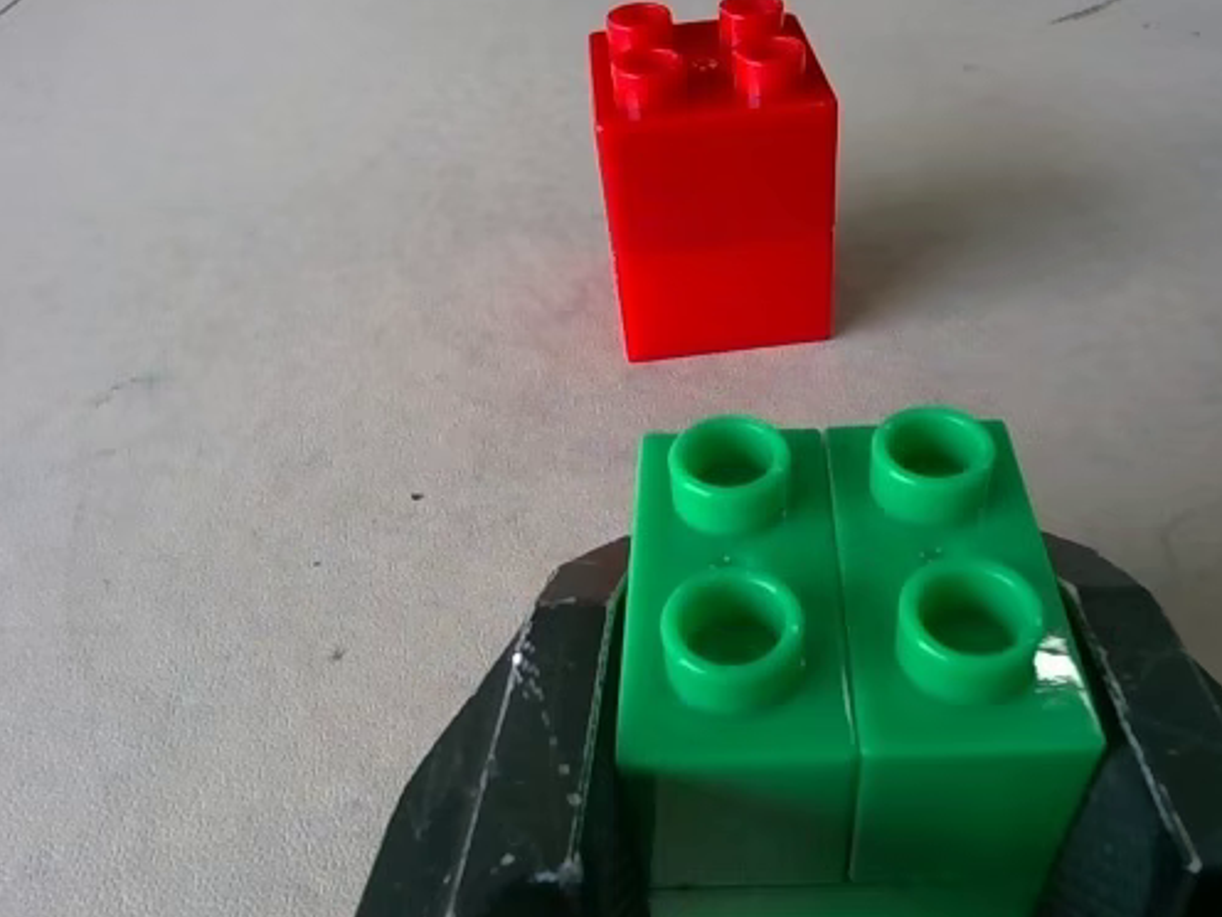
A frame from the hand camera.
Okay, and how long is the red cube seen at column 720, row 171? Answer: roughly 53 millimeters
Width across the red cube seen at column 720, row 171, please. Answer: roughly 36 millimeters
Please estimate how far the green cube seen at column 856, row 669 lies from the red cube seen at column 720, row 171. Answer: roughly 101 millimeters
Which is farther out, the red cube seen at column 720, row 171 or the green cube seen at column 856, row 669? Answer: the red cube
